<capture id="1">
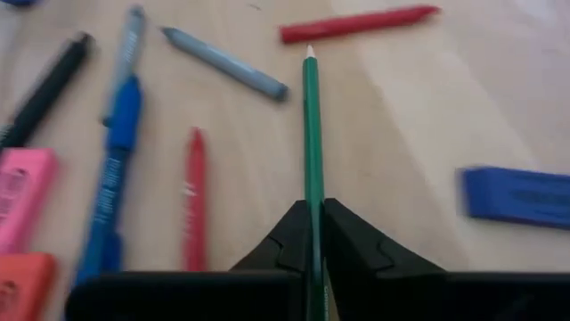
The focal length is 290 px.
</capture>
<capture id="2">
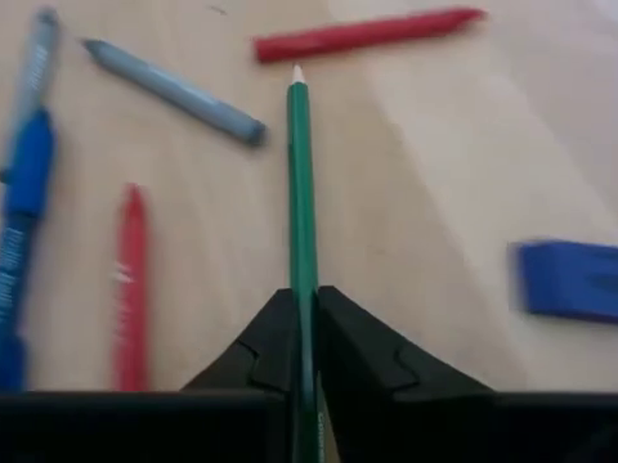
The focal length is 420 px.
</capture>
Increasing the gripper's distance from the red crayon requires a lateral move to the right.
